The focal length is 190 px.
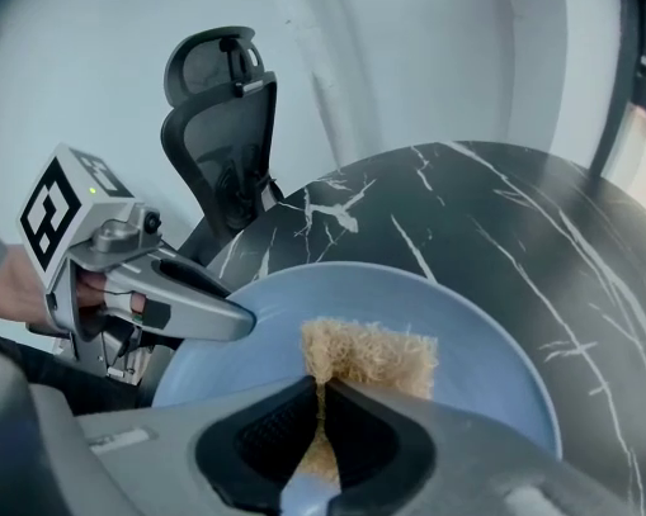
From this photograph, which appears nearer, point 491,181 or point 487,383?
point 487,383

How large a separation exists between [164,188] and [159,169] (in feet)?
0.392

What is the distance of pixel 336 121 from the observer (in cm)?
67.4

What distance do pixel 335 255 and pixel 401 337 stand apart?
0.097m

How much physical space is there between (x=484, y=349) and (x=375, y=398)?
0.059 m

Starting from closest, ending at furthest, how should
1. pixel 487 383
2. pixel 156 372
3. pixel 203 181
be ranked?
pixel 487 383 < pixel 156 372 < pixel 203 181

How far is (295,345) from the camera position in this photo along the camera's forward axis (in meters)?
0.127

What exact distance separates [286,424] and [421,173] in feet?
0.901

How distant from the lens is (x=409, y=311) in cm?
10.0

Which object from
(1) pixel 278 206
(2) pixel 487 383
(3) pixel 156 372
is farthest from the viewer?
(1) pixel 278 206

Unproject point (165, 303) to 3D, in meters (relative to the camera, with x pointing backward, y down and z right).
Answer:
(-0.097, 0.026, -0.098)

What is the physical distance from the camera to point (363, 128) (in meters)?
0.854

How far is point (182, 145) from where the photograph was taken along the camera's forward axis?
33.3cm

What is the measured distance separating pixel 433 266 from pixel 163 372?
0.963 ft

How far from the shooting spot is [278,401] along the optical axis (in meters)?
0.068

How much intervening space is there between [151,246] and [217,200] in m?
0.461

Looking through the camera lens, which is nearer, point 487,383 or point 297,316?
point 487,383

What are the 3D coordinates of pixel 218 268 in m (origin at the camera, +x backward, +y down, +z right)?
(-0.232, 0.011, -0.136)

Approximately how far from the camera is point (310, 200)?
0.254 meters

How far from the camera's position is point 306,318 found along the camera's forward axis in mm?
132

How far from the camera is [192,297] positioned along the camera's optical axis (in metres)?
0.111

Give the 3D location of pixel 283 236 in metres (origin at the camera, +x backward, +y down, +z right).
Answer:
(-0.223, -0.026, -0.046)

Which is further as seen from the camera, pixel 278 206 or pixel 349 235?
pixel 278 206
